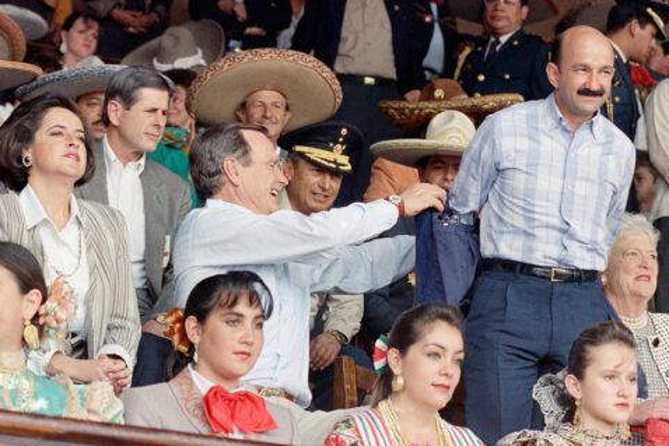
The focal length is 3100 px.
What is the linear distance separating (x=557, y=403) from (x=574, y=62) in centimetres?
119

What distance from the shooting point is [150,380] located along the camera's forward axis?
29.0 feet

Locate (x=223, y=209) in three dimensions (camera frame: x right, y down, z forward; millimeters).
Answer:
(-309, -39, 8611)

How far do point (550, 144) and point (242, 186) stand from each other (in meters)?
1.04

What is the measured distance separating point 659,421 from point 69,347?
72.2 inches

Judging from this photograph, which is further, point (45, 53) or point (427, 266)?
point (45, 53)

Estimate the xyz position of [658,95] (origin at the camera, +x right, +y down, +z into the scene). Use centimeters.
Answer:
(137, -54, 1304)

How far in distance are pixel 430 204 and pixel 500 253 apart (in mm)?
302

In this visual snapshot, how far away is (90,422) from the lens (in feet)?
19.7

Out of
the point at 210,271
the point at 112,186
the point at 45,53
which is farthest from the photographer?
the point at 45,53

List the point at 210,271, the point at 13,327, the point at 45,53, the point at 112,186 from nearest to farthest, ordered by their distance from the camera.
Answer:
the point at 13,327
the point at 210,271
the point at 112,186
the point at 45,53

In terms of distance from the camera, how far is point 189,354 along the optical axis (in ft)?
26.1

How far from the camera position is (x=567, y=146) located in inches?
365

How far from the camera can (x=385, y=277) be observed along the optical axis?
30.2ft

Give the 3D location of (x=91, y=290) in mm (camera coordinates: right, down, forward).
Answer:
(-663, 184, 8464)

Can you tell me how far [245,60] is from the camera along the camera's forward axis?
37.1ft

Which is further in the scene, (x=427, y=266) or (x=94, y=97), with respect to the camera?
(x=94, y=97)

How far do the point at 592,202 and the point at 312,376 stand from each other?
1.54 metres

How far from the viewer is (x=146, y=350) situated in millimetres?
8987

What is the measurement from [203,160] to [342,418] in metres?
1.16

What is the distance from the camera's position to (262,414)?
744cm

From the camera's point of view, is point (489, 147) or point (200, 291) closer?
point (200, 291)

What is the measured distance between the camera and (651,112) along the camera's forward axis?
13018mm
